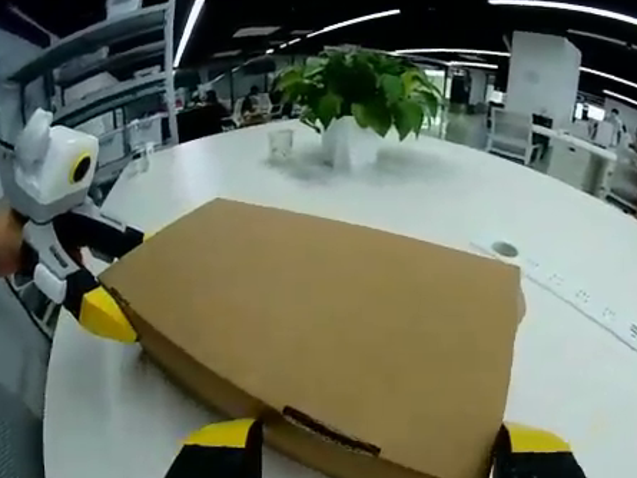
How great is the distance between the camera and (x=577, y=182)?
2002 mm

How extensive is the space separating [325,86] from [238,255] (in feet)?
1.705

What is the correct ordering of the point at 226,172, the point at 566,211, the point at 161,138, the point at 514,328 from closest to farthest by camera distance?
the point at 514,328 < the point at 566,211 < the point at 226,172 < the point at 161,138

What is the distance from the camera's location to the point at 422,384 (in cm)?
10.1

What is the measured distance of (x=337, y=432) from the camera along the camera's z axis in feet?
0.289

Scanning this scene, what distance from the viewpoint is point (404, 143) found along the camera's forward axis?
99.5 centimetres

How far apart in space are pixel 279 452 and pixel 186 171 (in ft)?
2.898

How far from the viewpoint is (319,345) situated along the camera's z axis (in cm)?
12.4

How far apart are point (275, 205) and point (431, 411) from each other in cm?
47.2

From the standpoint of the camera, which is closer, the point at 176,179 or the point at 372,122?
the point at 372,122

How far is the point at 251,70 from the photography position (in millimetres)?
5741

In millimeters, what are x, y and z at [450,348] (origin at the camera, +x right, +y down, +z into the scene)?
(56, 47, 114)

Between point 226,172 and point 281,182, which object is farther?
point 226,172

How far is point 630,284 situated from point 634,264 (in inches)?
3.83

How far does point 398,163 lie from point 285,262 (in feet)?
2.072

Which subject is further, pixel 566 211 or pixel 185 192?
pixel 185 192

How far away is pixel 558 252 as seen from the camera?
348 millimetres

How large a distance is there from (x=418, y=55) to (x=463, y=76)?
1.050 metres

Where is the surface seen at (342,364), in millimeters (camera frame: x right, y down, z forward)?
(9, 50, 114)

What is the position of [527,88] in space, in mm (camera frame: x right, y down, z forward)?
(3297, -2759, 3770)

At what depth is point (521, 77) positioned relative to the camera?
3.791m

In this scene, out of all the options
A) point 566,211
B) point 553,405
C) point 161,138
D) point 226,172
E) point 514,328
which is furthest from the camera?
point 161,138

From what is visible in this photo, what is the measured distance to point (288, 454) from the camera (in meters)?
0.149
